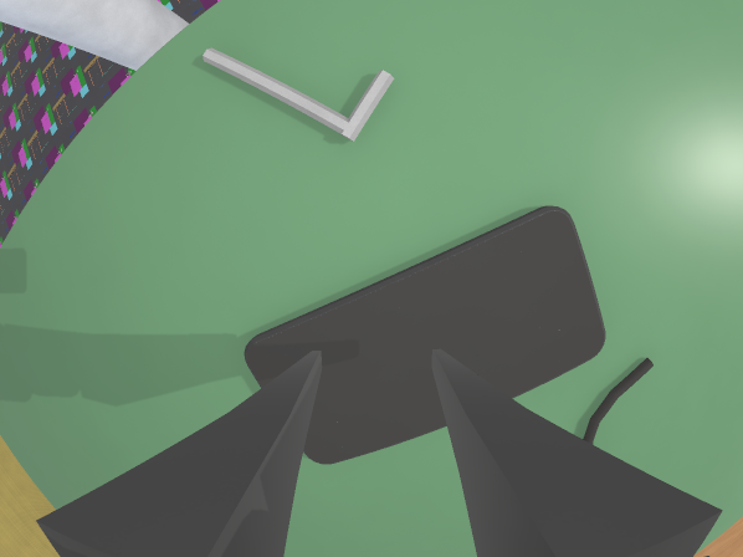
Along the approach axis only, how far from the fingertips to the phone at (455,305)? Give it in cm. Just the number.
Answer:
2.1
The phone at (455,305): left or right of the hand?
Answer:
right
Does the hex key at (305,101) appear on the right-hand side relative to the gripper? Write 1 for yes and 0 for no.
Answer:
0
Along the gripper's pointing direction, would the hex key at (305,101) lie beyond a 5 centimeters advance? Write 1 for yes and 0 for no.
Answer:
0
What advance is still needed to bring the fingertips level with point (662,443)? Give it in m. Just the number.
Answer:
0.022
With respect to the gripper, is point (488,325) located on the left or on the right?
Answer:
right
